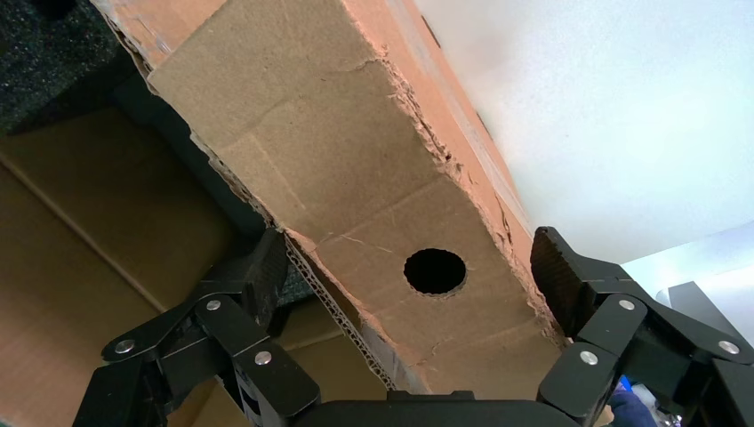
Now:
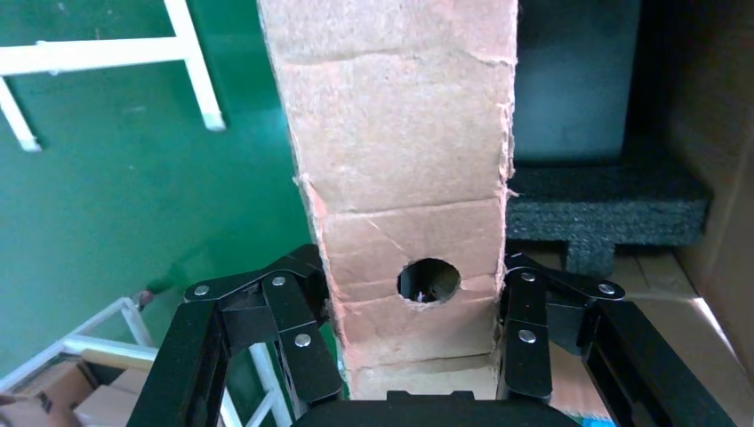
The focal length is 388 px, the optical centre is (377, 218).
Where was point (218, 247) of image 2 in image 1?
hidden
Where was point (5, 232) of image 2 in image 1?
out of view
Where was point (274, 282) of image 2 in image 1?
on the gripper
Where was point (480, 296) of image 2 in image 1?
moved
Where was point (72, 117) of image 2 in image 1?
out of view
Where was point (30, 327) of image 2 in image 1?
out of view
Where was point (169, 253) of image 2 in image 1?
hidden
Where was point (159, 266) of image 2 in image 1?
hidden
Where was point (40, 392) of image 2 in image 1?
out of view
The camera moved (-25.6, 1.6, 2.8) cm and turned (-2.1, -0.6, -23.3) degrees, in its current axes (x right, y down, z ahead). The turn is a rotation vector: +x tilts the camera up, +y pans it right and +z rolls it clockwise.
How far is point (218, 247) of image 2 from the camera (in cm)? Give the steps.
In image 1: hidden, so can't triangulate
Depth by eye ≈ 149.3 cm
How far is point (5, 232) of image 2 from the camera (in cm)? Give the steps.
In image 1: out of view, so can't triangulate
Depth by eye ≈ 189.7 cm
